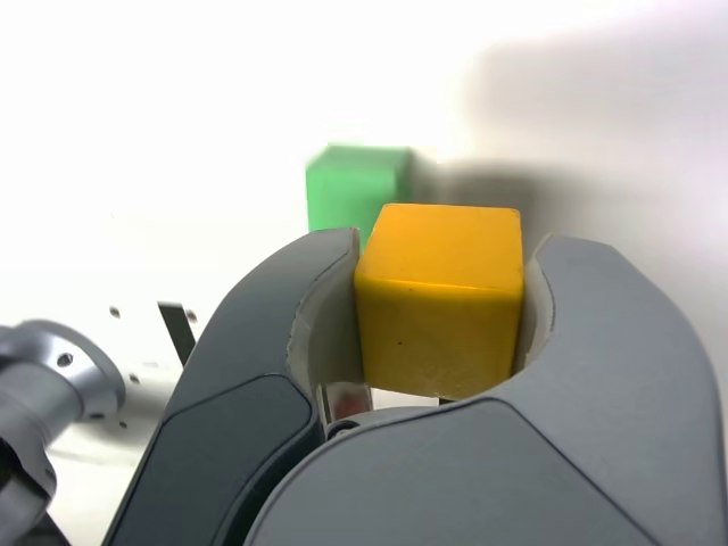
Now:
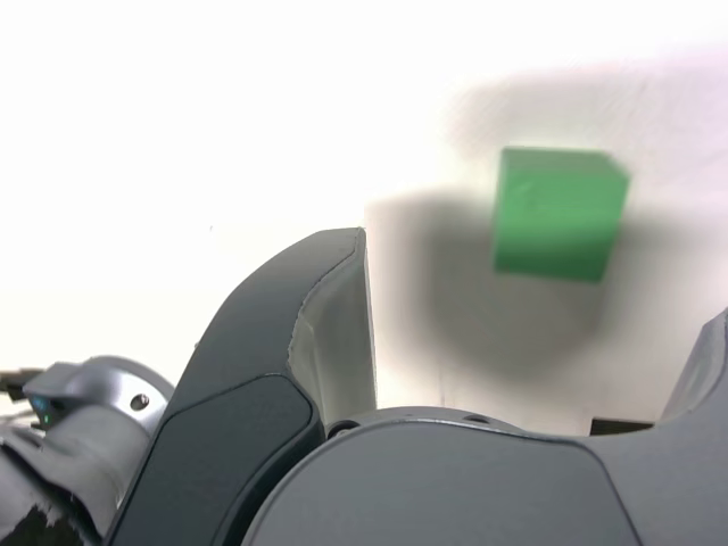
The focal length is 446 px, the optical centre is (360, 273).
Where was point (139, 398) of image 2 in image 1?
[65, 357]
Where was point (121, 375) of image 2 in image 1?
[51, 337]
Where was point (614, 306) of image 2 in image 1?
hidden
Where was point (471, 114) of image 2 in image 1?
[304, 115]
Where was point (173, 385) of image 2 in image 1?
[99, 347]
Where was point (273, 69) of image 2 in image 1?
[142, 73]
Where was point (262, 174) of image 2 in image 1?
[145, 162]
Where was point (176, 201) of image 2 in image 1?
[78, 184]
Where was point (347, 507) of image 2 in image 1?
on the gripper
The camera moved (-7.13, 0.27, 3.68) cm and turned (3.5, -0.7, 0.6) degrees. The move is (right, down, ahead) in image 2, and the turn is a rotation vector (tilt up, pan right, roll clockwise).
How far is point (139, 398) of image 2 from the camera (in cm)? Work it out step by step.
In image 1: (65, 357)
Lens distortion: small
Without the rotation = (65, 357) rotated by (-3.5, 0.7, -0.6) degrees = (70, 388)
Disparity in x = 70 - 139 = -69 px
Pixels from centre = 70 - 360 = -290 px
Depth = (focal length * move right - pixels from centre * move ahead) / disparity = (446 * (-7.13) - (-290) * 3.68) / (-69) = (-3179.98 - (-1067.2)) / (-69) = -2112.78 / (-69) = 30.6 cm
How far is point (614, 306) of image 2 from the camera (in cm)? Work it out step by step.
In image 1: hidden, so can't triangulate
Depth by eye ≈ 20.5 cm
